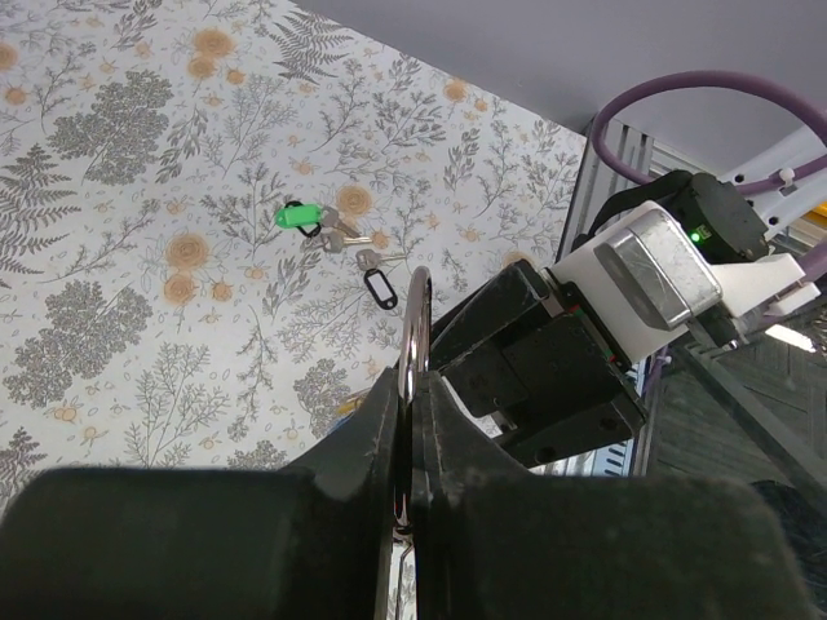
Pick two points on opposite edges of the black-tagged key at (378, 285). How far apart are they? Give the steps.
Actual size ≈ 5.1 cm
Edge pixels: (368, 269), (393, 309)
Size in pixels = √((393 − 368)² + (309 − 269)²) = 47 px
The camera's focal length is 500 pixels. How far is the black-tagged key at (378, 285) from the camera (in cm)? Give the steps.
Distance = focal length × actual size / size in pixels = 500 × 5.1 / 47 = 54.3 cm
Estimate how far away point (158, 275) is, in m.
0.482
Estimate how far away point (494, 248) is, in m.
0.582
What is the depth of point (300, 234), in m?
0.531
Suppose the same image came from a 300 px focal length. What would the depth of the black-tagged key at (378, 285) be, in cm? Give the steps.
Distance = focal length × actual size / size in pixels = 300 × 5.1 / 47 = 32.6 cm
